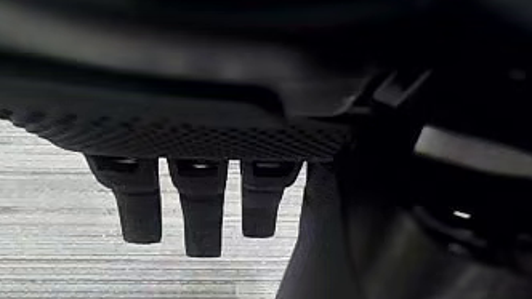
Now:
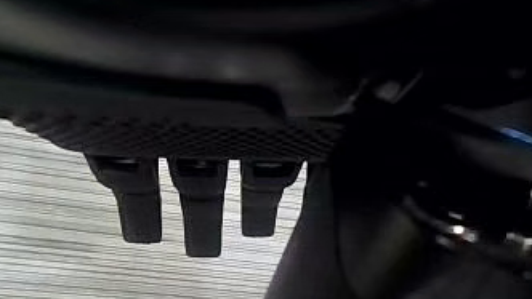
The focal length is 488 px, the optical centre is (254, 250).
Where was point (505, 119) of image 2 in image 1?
on the gripper
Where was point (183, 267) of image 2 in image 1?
out of view
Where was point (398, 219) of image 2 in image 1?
on the gripper
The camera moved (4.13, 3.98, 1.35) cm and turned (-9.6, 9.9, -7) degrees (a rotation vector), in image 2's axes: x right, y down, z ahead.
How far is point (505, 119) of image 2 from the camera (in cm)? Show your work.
Same point in image 1: it moves with the camera, so can't triangulate
Depth ~ 6.7 cm
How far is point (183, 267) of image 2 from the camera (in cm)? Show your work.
Same point in image 1: out of view, so can't triangulate
Depth ~ 57.7 cm
